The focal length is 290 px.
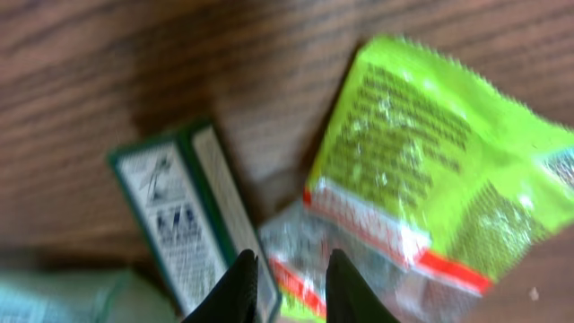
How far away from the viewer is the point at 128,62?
0.11 m

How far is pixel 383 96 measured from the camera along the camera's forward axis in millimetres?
107

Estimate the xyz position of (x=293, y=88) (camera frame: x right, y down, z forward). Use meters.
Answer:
(0.002, -0.030, 0.118)

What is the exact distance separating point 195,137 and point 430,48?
9.8 centimetres

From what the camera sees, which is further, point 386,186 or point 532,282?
point 532,282

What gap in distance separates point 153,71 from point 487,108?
0.13 m

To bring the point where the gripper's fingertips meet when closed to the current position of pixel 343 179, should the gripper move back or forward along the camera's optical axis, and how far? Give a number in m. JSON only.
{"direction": "forward", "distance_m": 0.020}

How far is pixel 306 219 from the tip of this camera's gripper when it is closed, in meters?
0.03

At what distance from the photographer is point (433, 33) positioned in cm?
11.3

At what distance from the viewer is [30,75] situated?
0.11 m

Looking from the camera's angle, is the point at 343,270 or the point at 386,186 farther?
the point at 386,186

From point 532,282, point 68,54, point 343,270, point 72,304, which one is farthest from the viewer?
point 532,282

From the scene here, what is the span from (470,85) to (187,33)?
105 mm

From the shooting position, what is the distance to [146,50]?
106mm

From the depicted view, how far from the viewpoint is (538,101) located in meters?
0.13

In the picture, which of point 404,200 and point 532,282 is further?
point 532,282

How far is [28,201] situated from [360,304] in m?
0.15

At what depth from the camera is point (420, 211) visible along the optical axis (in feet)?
0.37

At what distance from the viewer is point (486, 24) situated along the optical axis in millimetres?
114

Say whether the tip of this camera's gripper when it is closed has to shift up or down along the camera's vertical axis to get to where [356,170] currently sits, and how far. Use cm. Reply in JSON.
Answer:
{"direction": "up", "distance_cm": 3.1}

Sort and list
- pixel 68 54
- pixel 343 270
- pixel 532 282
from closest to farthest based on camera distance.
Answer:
pixel 343 270 < pixel 68 54 < pixel 532 282

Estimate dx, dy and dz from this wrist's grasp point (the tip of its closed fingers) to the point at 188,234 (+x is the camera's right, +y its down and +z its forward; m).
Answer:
(-0.034, -0.008, 0.007)

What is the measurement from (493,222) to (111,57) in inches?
6.84

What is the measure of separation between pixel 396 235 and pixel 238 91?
8.4cm

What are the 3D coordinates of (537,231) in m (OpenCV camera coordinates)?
(0.121, 0.034, 0.139)

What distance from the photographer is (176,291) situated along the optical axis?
11.0 centimetres

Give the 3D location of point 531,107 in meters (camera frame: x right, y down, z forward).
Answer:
(0.113, -0.026, 0.133)
